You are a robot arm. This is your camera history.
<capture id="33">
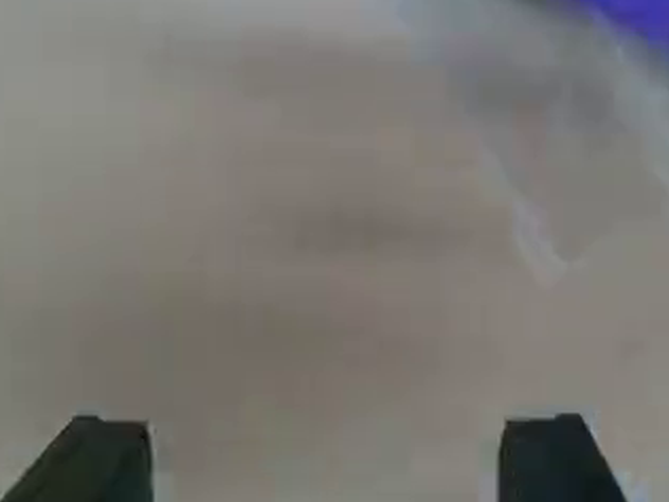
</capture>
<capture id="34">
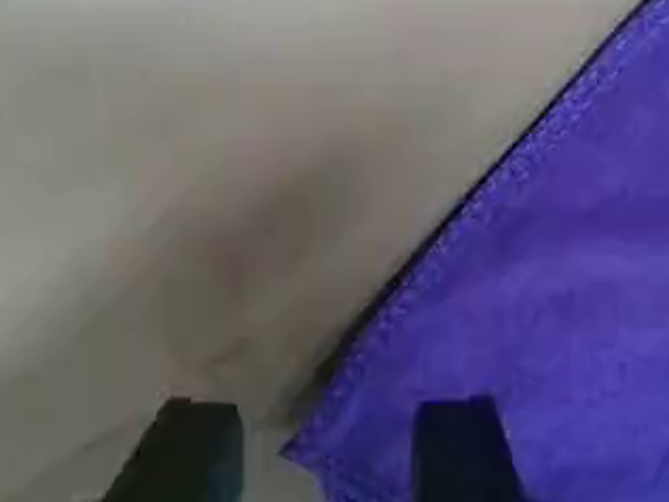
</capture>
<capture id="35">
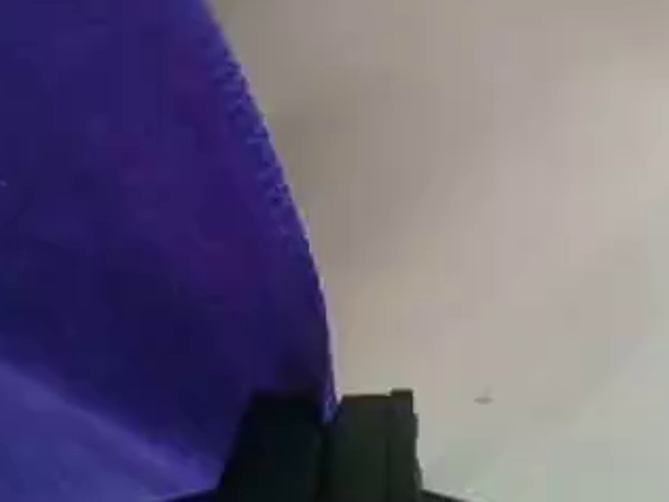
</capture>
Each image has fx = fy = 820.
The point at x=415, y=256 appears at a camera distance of 33.7 centimeters.
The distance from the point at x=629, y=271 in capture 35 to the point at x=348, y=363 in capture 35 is 15.7 centimeters.
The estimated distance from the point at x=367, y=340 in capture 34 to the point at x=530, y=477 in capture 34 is 5.5 centimeters.
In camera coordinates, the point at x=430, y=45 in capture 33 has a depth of 46.9 centimeters.
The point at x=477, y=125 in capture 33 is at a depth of 48.6 centimeters.
